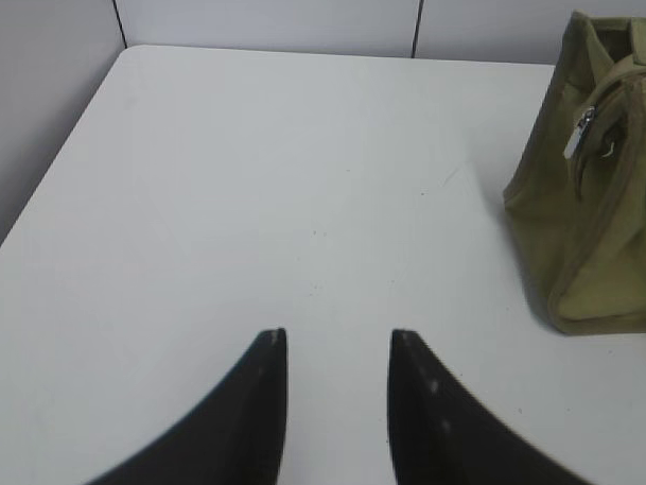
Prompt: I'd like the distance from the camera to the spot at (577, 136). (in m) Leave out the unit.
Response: 0.343

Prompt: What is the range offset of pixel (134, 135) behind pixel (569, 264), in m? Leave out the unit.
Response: 0.186

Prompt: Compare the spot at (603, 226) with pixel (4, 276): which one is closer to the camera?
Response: spot at (603, 226)

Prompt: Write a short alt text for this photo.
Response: A mostly bare white surface with an olive green fabric bag at the right edge and dark gripper fingers at the bottom.

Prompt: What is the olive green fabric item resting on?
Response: The olive green fabric item is resting on a white surface.

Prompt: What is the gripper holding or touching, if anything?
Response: Nothing

